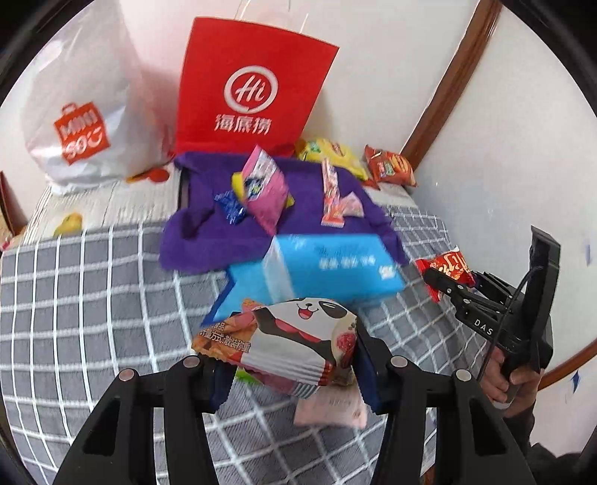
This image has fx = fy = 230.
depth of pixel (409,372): 6.4 cm
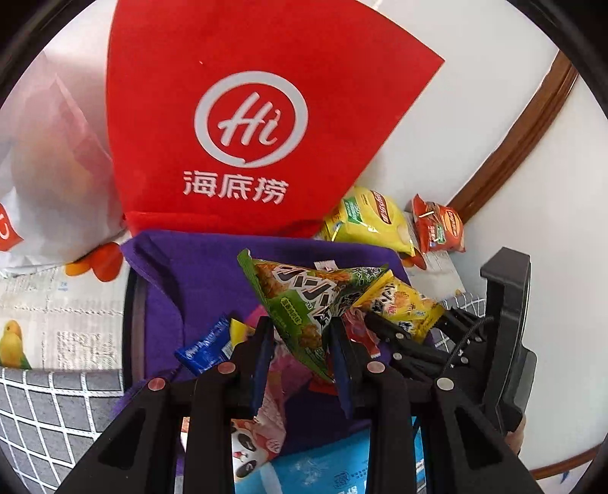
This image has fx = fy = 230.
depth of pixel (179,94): 10.9 cm
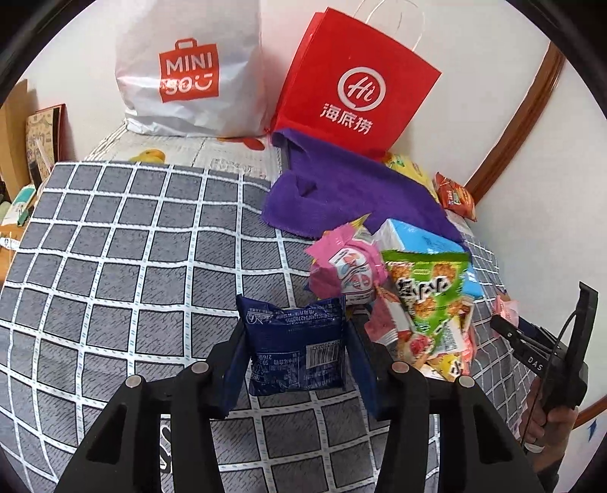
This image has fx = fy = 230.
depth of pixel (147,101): 22.6 cm
